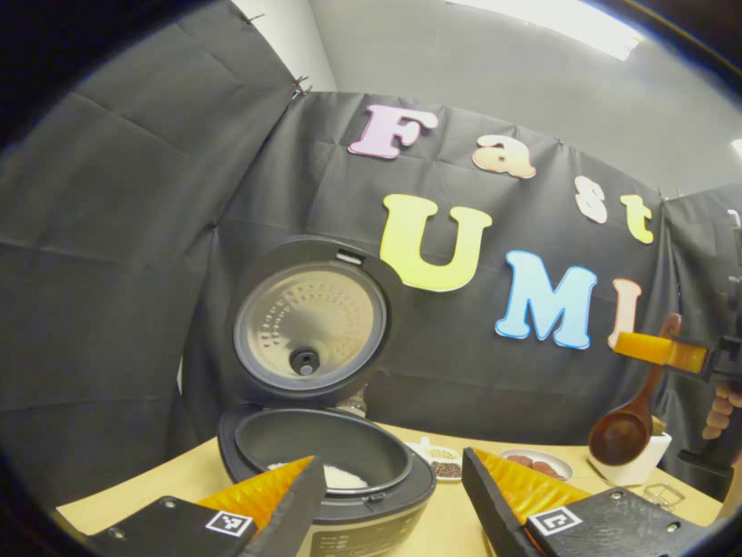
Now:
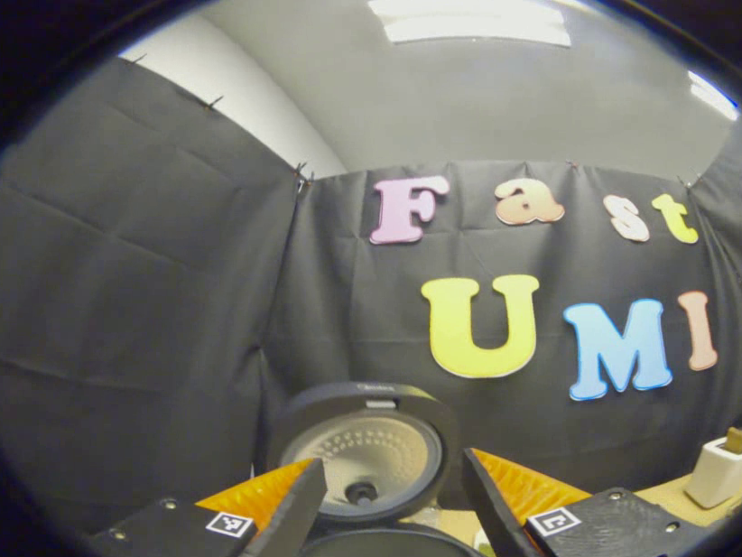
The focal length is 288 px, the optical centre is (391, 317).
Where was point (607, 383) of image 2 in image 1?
[530, 327]
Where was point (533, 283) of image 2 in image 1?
[487, 221]
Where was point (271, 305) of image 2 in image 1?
[236, 193]
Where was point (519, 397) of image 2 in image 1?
[449, 316]
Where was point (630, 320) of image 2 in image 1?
[564, 280]
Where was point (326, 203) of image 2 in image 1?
[316, 112]
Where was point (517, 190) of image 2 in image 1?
[499, 144]
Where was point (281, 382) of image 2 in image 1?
[228, 262]
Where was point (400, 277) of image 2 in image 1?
[367, 185]
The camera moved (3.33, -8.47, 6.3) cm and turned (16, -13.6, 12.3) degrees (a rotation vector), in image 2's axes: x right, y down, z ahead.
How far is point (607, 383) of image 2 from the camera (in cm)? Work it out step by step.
Match in image 1: (530, 327)
Lens distortion: too large to triangulate
Estimated depth ≈ 67.8 cm
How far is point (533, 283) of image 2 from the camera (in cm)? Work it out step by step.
Match in image 1: (487, 221)
Lens distortion: too large to triangulate
Estimated depth ≈ 83.1 cm
